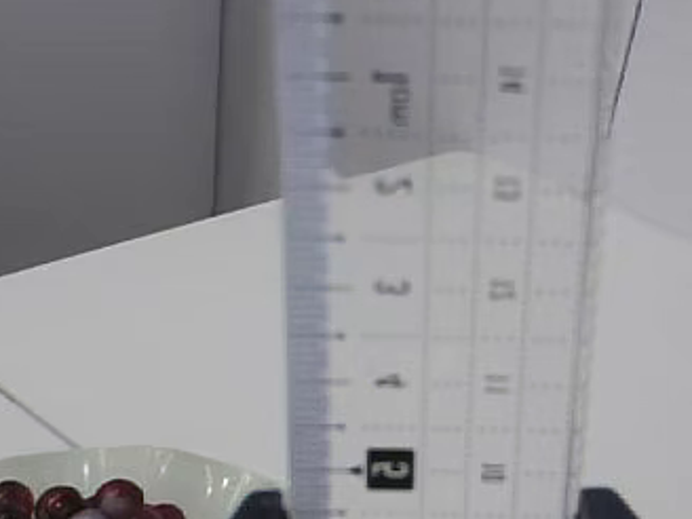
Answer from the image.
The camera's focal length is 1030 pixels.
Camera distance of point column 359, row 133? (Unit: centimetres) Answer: It's about 9.7 cm away.
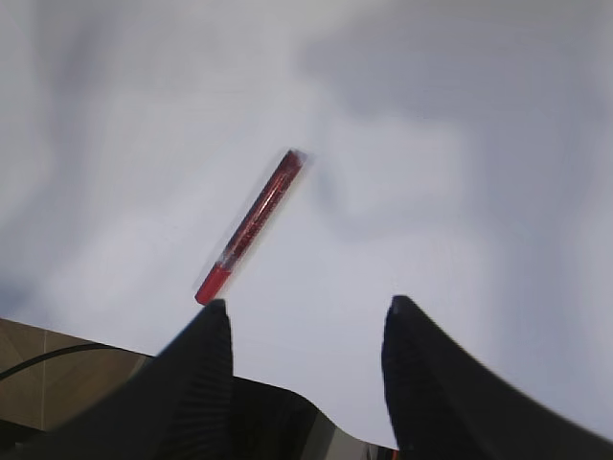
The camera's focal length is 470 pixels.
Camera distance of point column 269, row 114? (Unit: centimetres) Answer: It's about 32.7 cm away.
